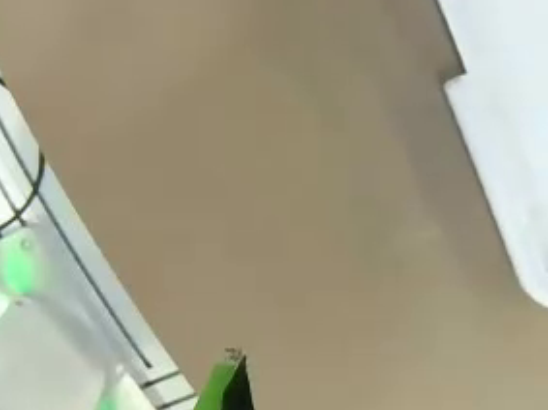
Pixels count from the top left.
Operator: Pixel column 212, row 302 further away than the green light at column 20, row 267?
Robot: No.
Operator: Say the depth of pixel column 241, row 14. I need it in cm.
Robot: 39.4 cm.
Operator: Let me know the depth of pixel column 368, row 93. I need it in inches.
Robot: 16.0 in.
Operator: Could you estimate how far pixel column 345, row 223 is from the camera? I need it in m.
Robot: 0.440 m.
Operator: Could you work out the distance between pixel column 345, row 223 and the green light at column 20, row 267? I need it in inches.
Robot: 13.2 in.
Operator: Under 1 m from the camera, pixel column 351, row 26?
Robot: Yes.
